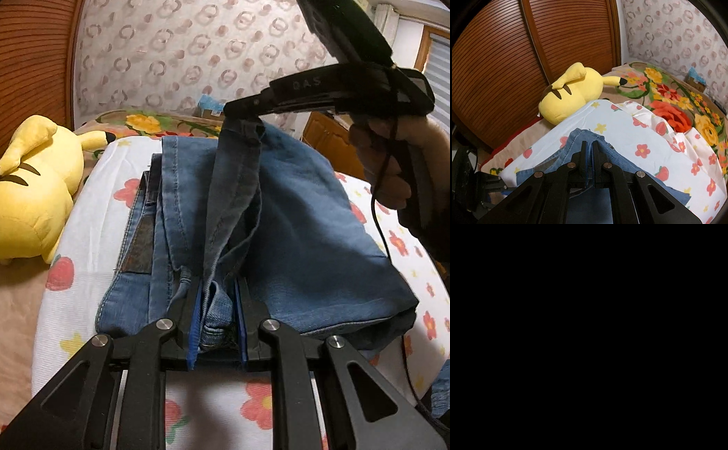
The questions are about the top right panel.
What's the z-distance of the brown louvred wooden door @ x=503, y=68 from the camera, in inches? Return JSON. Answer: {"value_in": 16.4}
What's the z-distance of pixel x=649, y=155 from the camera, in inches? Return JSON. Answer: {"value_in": 8.0}
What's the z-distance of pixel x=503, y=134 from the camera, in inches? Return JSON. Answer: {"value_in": 23.2}
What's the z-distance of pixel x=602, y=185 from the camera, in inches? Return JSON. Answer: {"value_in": 2.7}
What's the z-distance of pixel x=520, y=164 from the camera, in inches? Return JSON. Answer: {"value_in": 9.1}
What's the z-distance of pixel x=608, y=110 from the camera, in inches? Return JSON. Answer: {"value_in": 11.9}
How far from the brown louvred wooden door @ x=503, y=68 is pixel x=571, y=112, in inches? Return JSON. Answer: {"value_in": 18.4}
